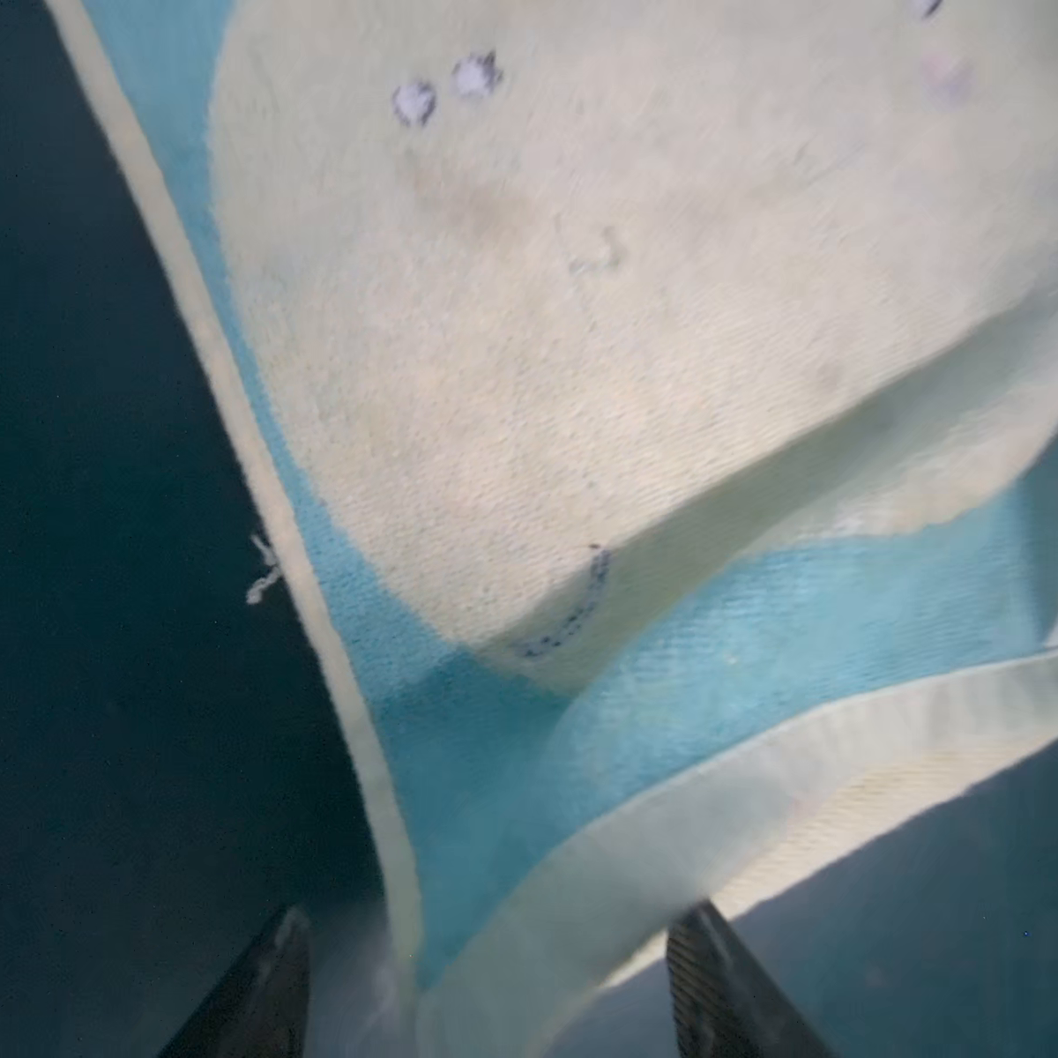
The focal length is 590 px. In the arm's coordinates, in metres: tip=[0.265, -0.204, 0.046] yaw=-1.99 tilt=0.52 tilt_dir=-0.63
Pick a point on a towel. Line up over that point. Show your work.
Towel: at (730, 332)
Where the gripper would land: (467, 827)
Gap right in the picture ≈ 0.057 m
Gap up in the picture ≈ 0.099 m
Picture right, in the arm's axes = (cos(yaw), sin(yaw)) = (cos(-1.99), sin(-1.99)) = (-0.407, -0.913)
Picture up, in the arm's axes = (-sin(yaw), cos(yaw)) = (0.913, -0.407)
Move = gap right × picture right + gap up × picture up = 0.057 × (-0.407, -0.913) + 0.099 × (0.913, -0.407) = (0.067, -0.092) m
Goal = tip + move = (0.265, -0.204) + (0.067, -0.092) = (0.332, -0.296) m
Distance to move = √(0.067² + (-0.092)²) = 0.114 m
Lined up before the move (within 0.02 m)? 0.114 ≥ 0.02, so no
